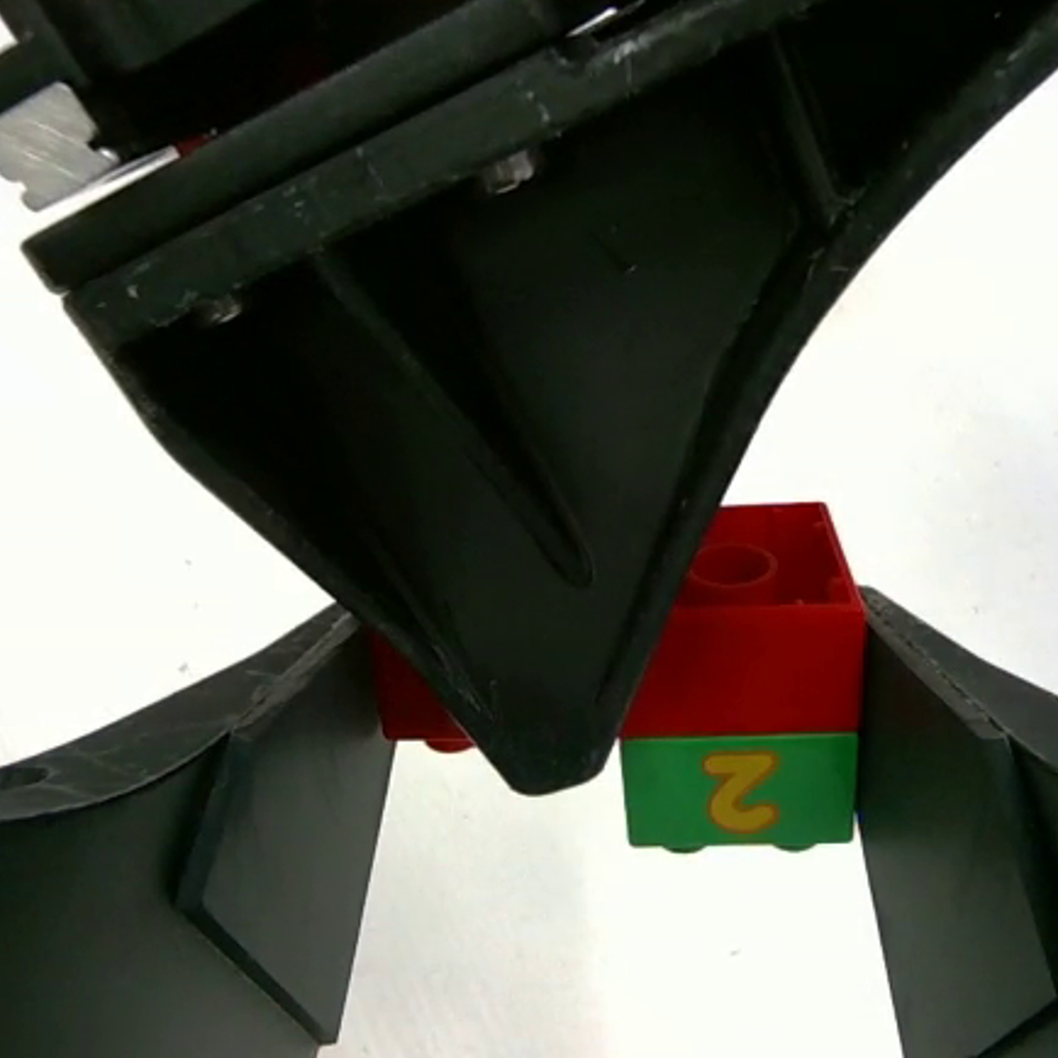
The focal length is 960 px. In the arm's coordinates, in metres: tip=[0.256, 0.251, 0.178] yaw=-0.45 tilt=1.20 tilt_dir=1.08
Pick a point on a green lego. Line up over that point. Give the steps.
Green lego: at (698, 791)
Where the gripper would land: (616, 603)
Gap right in the picture ≈ 0.010 m
Gap up in the picture ≈ -0.027 m
Picture right, in the arm's axes = (cos(yaw), sin(yaw)) = (cos(-0.45), sin(-0.45)) = (0.900, -0.435)
Picture up, in the arm's axes = (-sin(yaw), cos(yaw)) = (0.435, 0.900)
Move = gap right × picture right + gap up × picture up = 0.010 × (0.900, -0.435) + (-0.027) × (0.435, 0.900) = (-0.003, -0.029) m
Goal = tip + move = (0.256, 0.251) + (-0.003, -0.029) = (0.253, 0.222) m
Distance to move = √((-0.003)² + (-0.029)²) = 0.029 m
Lined up to begin with (within 0.02 m)? 0.029 ≥ 0.02, so no
